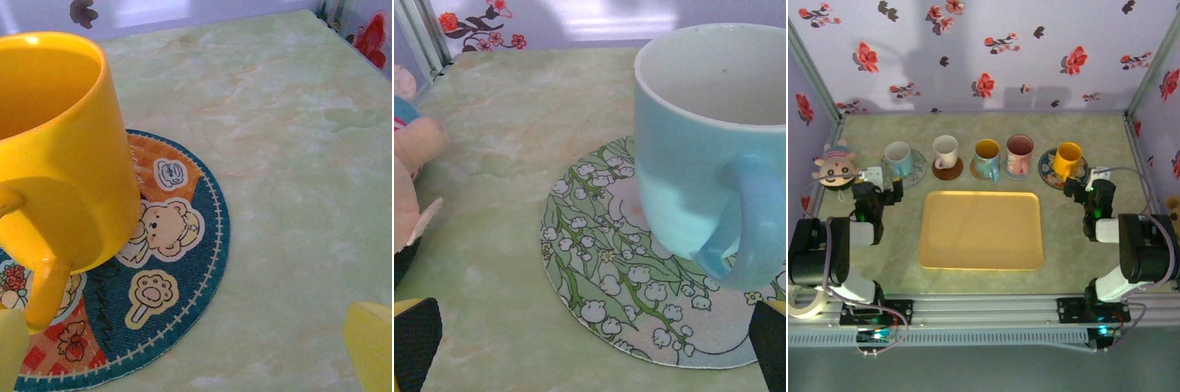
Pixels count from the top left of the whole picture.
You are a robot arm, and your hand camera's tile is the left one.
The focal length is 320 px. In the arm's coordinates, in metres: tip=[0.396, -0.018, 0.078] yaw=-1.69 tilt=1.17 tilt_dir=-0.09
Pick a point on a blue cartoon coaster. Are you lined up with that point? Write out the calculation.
Blue cartoon coaster: at (176, 269)
Spot straight below the gripper: (195, 375)
Error right in the picture ~ -0.008 m
Error up in the picture ~ 0.051 m
Picture right, in the arm's axes = (cos(yaw), sin(yaw)) = (cos(-1.69), sin(-1.69)) = (-0.119, -0.993)
Picture up, in the arm's axes = (-sin(yaw), cos(yaw)) = (0.993, -0.119)
Move = error right * picture right + error up * picture up = -0.008 * (-0.119, -0.993) + 0.051 * (0.993, -0.119) = (0.052, 0.002) m
Target = tip + move = (0.396, -0.018) + (0.052, 0.002) = (0.448, -0.016) m
Length of the move = sqrt(0.052**2 + 0.002**2) = 0.052 m
Lined up (within 0.02 m)? 0.052 >= 0.02, so no
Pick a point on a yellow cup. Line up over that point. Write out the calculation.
Yellow cup: at (29, 155)
Spot straight below the gripper: (195, 375)
Error right in the picture ~ -0.048 m
Error up in the picture ~ 0.045 m
Picture right, in the arm's axes = (cos(yaw), sin(yaw)) = (cos(-1.69), sin(-1.69)) = (-0.119, -0.993)
Picture up, in the arm's axes = (-sin(yaw), cos(yaw)) = (0.993, -0.119)
Move = error right * picture right + error up * picture up = -0.048 * (-0.119, -0.993) + 0.045 * (0.993, -0.119) = (0.050, 0.042) m
Target = tip + move = (0.396, -0.018) + (0.050, 0.042) = (0.446, 0.024) m
Length of the move = sqrt(0.050**2 + 0.042**2) = 0.065 m
Lined up already (within 0.02 m)? 0.065 >= 0.02, so no
